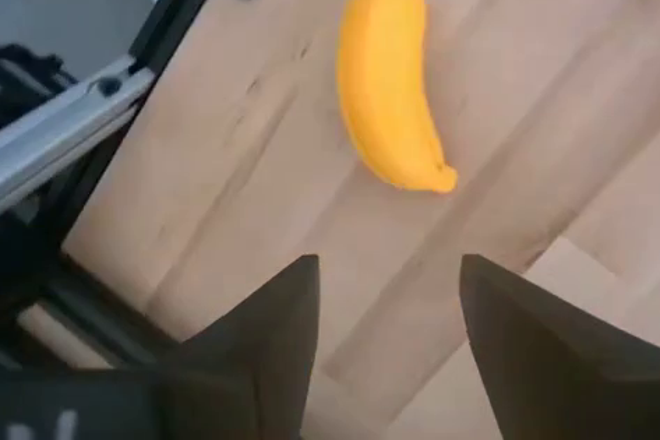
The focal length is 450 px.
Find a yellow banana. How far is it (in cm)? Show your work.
Pixel: (390, 77)
Edge pixels: (338, 92), (424, 77)
Span in the image = √((424 - 338)² + (92 - 77)²) = 87 px
Real span ≈ 3.5 cm
Depth = focal length × real span / span in the image = 450 × 3.5 / 87 = 18.1 cm
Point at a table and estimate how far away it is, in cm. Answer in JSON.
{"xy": [636, 147], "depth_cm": 19.3}
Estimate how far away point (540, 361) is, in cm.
7.0
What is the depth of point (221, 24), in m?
0.213
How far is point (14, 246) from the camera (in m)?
0.222
